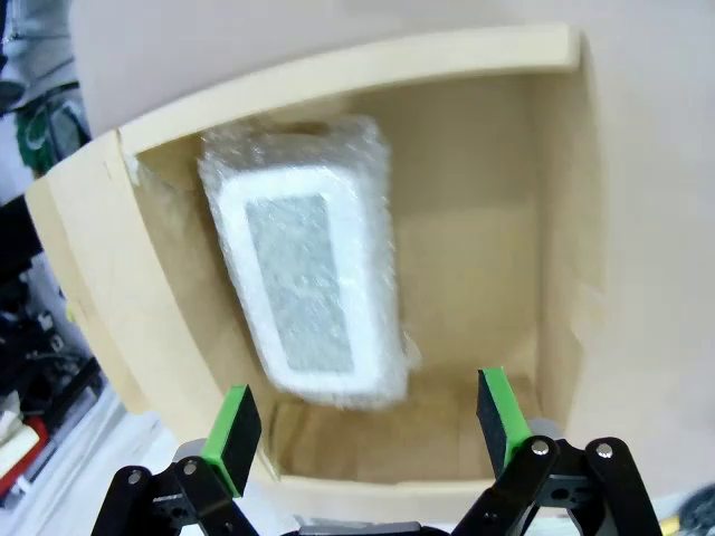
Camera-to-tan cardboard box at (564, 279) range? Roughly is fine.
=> Approximately 180 mm
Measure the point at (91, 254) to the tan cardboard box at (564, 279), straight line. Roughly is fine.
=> Approximately 269 mm
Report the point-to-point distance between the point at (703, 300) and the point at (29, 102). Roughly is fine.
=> Approximately 1782 mm
